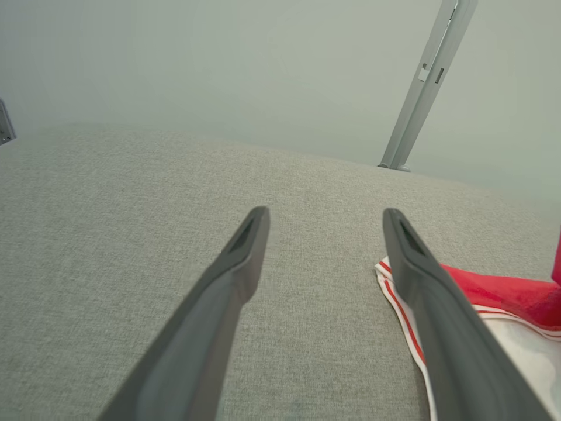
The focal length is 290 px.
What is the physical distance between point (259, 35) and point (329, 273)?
22.06 inches

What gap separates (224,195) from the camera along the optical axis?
0.318m

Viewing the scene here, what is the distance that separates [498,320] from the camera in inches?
8.18

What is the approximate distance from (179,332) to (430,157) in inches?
32.58

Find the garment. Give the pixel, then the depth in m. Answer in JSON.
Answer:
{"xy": [513, 292], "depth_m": 0.233}

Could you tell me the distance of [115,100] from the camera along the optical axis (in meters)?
0.710

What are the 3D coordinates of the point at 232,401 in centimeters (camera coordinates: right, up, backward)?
(-2.8, -11.4, -17.4)

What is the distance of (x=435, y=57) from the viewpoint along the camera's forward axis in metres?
0.594

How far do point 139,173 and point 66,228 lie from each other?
0.098 meters

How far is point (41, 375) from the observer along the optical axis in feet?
0.572

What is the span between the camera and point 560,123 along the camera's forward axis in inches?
25.61

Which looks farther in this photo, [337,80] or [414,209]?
[337,80]

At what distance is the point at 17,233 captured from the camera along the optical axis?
24.9 centimetres

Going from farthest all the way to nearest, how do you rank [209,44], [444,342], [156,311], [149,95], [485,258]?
[149,95] → [209,44] → [485,258] → [156,311] → [444,342]

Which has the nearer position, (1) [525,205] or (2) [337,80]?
(1) [525,205]

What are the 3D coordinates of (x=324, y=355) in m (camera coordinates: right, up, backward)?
(0.031, -0.101, -0.198)

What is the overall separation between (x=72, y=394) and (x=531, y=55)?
93.2 cm

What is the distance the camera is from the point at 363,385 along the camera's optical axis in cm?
18.7
